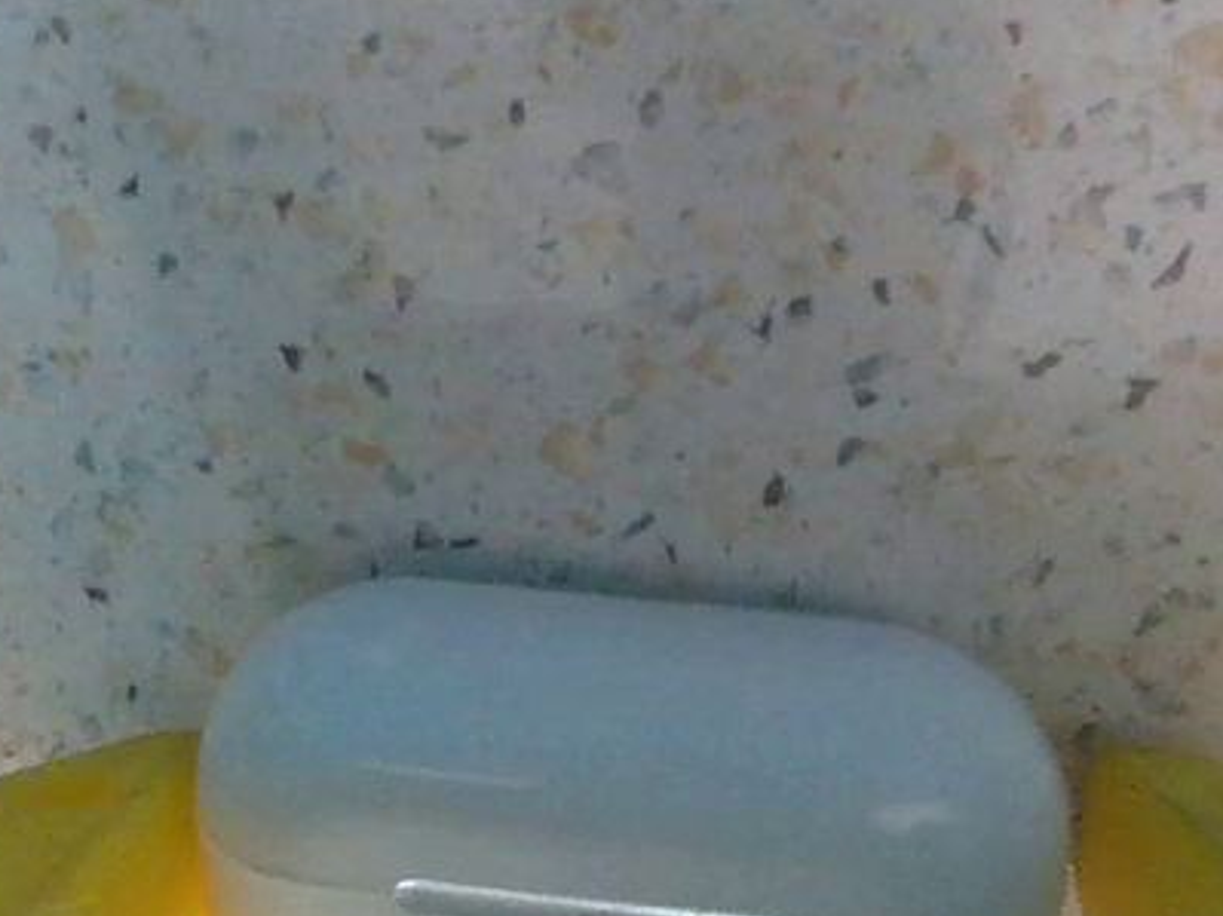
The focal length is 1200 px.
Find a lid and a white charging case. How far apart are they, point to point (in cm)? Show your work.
Lid: at (445, 749), depth ≈ 7.5 cm
White charging case: at (550, 844), depth ≈ 7.3 cm
Offset across the image ≈ 0.8 cm
Depth offset = 7.5 − 7.3 = 0.2 cm
Total distance = √(offset across the image² + depth offset²) = √(0.8² + 0.2²) = 0.8 cm
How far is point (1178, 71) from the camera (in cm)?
7.8
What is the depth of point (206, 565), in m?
0.09
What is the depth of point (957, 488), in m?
0.09
